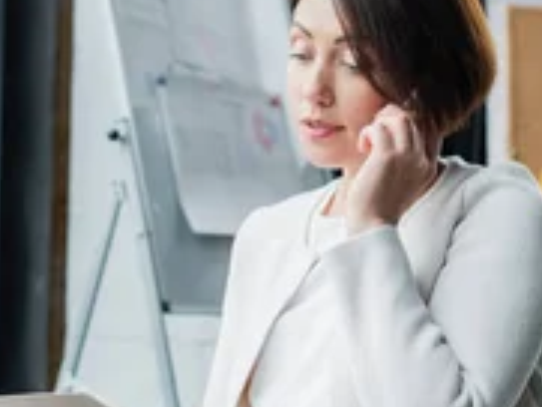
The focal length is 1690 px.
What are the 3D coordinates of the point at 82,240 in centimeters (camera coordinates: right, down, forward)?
(-33, 7, 301)

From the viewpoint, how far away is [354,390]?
4.00 feet

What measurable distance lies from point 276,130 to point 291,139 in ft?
0.17

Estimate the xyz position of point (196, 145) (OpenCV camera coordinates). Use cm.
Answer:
(-11, -9, 259)

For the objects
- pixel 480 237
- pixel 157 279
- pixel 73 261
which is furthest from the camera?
pixel 73 261

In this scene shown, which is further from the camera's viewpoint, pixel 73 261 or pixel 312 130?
pixel 73 261

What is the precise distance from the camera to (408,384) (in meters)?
1.15

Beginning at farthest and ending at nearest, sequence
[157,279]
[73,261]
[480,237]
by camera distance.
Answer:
[73,261] > [157,279] > [480,237]

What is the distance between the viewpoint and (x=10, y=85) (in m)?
3.04

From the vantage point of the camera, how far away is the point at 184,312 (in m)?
2.52

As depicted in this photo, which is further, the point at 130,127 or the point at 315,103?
the point at 130,127

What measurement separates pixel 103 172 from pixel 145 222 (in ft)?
1.52

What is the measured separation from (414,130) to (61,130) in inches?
74.0

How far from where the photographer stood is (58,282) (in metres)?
3.03

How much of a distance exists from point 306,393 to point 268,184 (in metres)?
1.47

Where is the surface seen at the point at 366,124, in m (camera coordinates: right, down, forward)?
(0.08, -0.06, 1.36)

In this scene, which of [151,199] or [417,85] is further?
[151,199]

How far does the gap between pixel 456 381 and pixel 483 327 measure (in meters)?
0.05

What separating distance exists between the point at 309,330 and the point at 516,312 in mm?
211

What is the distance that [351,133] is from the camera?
1367 mm

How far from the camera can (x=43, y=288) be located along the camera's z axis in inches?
119

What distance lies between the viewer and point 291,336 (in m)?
1.35

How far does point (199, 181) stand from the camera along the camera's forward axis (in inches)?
101
